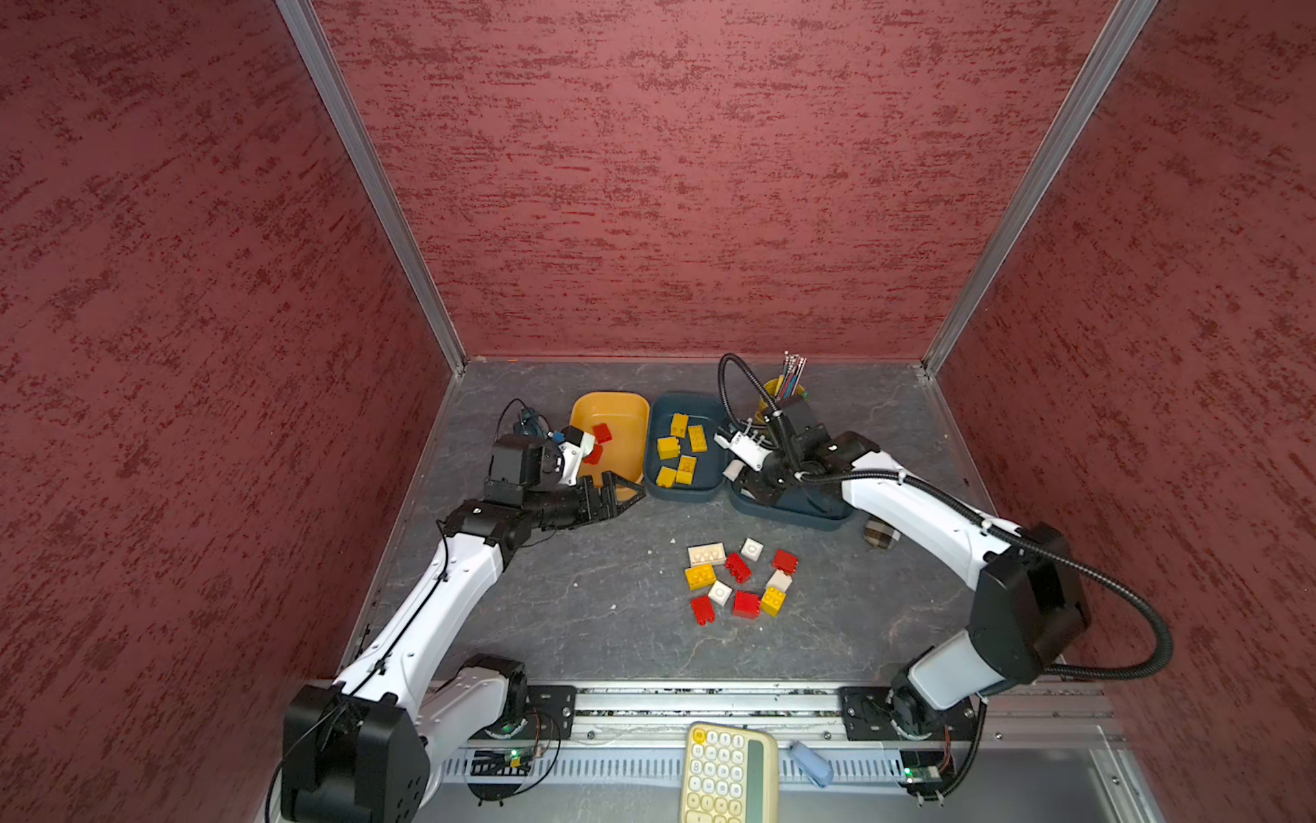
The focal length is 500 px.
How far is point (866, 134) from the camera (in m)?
0.86
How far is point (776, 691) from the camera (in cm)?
78.5
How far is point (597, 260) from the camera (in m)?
1.06
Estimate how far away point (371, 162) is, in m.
0.88
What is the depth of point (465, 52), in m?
0.77
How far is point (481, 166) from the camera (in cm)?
90.8
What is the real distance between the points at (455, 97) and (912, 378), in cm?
113.3
